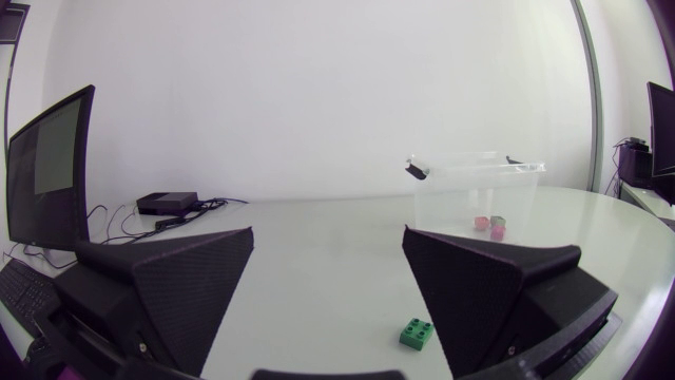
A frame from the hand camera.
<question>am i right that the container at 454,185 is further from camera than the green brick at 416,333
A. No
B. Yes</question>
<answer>B.</answer>
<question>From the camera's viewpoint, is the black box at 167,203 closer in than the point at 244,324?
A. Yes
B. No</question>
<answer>B.</answer>
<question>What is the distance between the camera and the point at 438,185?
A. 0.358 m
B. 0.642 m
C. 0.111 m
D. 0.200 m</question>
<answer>A.</answer>
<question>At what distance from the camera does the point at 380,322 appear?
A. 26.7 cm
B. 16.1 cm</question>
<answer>A.</answer>
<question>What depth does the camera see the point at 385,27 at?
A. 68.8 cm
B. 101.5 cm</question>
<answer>A.</answer>
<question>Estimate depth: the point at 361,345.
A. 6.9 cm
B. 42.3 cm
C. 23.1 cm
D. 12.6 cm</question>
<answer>C.</answer>
